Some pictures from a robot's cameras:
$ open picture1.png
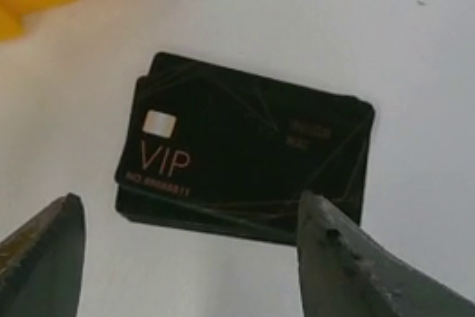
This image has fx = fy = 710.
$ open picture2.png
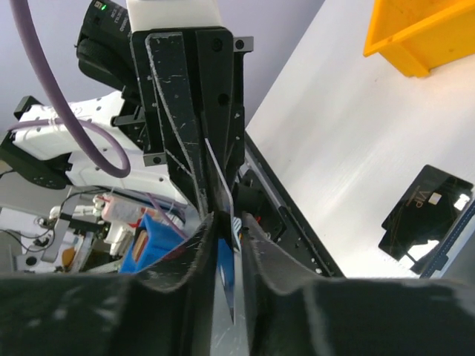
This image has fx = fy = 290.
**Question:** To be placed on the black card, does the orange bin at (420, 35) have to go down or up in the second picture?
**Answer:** Down

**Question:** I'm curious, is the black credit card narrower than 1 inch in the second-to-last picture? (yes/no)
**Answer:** No

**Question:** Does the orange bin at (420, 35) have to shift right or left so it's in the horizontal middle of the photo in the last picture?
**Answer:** Left

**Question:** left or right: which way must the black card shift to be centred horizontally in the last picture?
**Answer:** Left

